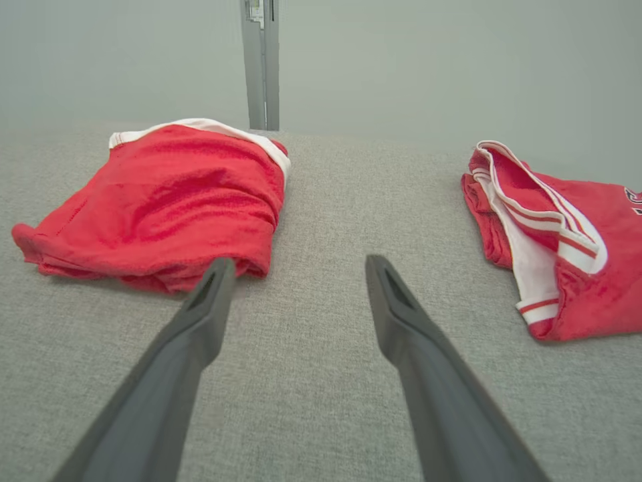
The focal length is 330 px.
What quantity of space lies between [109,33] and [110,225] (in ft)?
2.317

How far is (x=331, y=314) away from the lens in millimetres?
210

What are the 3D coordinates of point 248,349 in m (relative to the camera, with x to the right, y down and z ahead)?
(-0.041, 0.063, 0.189)

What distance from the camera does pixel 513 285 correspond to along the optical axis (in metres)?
0.239

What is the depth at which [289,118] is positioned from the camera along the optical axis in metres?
0.769

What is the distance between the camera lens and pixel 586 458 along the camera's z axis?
0.163m

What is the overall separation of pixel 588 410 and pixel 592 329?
4.7 cm

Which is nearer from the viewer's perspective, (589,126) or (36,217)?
(36,217)

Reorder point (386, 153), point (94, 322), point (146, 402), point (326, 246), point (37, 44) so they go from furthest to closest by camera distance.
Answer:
1. point (37, 44)
2. point (386, 153)
3. point (326, 246)
4. point (94, 322)
5. point (146, 402)

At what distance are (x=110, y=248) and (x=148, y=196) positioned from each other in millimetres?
44

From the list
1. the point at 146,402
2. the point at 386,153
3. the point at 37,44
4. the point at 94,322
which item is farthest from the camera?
the point at 37,44

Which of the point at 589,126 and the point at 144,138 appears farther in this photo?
the point at 589,126

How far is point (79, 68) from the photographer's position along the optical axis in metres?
0.722

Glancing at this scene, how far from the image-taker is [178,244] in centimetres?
20.8

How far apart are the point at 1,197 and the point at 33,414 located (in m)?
0.242

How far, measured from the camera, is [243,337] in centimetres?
19.4

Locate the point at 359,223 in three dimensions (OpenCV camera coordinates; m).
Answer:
(0.032, -0.014, 0.280)

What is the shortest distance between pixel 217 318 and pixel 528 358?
191 mm

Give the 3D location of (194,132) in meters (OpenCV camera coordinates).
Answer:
(-0.104, -0.089, 0.266)

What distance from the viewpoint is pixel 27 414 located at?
156 mm

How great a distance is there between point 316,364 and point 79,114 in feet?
3.117

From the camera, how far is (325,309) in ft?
0.697

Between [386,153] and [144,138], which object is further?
[386,153]
